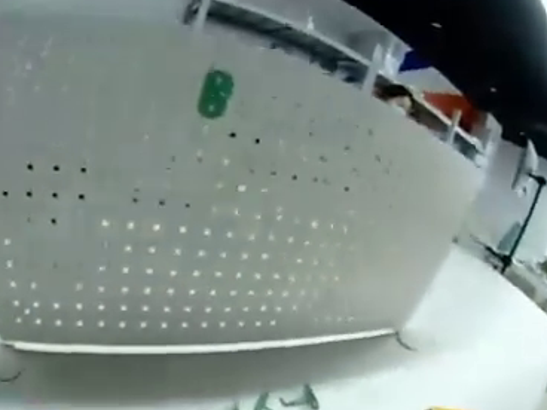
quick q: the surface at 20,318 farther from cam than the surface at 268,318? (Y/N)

N

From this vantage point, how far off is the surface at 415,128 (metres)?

0.383 metres

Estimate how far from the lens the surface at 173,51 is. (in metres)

0.238 metres

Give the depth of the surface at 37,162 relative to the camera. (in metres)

0.219 metres

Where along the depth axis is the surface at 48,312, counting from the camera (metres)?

0.270 metres

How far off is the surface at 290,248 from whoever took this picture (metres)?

0.376 metres

